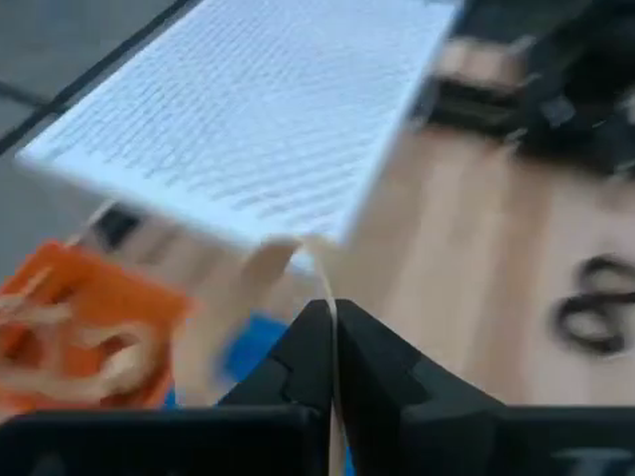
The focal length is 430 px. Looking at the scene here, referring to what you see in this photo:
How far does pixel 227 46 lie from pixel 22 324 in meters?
0.271

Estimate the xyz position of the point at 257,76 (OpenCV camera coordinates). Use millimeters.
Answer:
(-46, -121, 324)

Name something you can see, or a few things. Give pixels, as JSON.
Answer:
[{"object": "tan rubber band", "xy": [256, 281]}]

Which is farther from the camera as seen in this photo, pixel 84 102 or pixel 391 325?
pixel 391 325

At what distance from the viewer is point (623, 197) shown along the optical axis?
1.462 feet

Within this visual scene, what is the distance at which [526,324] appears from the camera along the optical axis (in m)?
0.358

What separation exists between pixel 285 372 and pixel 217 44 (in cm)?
34.4

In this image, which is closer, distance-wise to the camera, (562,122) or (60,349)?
(60,349)

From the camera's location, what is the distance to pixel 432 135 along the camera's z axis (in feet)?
1.632

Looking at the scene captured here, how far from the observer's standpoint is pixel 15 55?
7.126ft

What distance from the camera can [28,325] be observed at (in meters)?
0.322

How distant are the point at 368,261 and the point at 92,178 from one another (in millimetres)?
234

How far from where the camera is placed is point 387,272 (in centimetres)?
38.6

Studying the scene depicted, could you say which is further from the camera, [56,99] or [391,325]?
[56,99]

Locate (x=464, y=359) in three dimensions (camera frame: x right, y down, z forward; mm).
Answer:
(113, 94, 340)

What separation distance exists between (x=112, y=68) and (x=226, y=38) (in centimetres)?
209.8

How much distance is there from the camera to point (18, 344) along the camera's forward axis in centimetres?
31.9

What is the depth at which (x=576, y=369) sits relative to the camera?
0.337 m
